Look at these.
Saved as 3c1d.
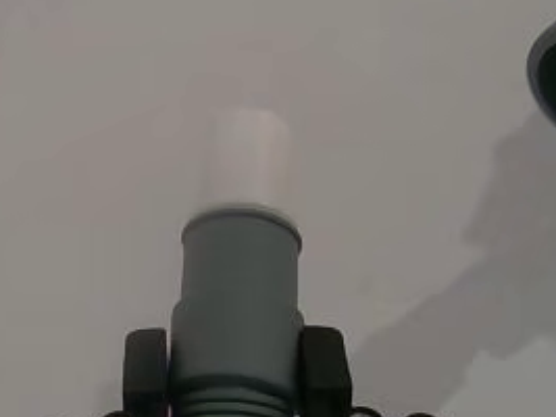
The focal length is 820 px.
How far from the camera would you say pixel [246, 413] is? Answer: 14.3cm.
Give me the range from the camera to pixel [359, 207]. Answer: 27.4cm.
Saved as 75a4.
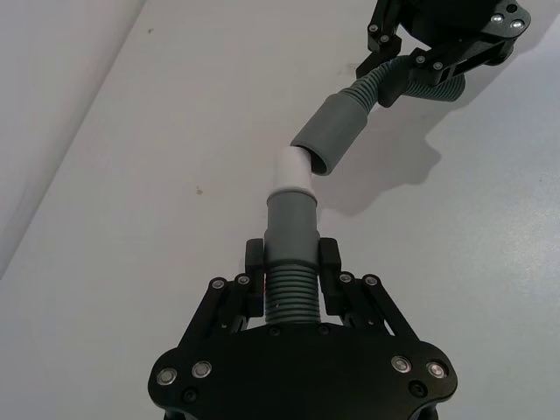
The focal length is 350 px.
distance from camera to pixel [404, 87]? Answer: 19.1cm.
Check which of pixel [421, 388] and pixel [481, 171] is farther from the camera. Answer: Pixel [481, 171].
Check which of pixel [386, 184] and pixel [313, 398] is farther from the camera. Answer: Pixel [386, 184].
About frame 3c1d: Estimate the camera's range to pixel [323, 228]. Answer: 26.9cm.
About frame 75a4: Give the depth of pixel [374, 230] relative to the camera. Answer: 23.8cm.
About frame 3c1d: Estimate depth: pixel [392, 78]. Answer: 31.4cm.
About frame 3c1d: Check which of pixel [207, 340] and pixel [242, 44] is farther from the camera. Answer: Pixel [242, 44].
